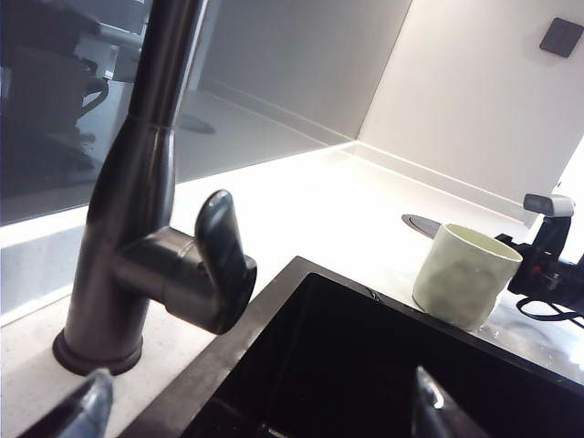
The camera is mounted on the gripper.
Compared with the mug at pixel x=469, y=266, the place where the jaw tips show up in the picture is lower.
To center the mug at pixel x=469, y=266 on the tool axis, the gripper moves 18 centimetres to the right and 17 centimetres down.
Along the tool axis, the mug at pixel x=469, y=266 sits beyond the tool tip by 29 centimetres.
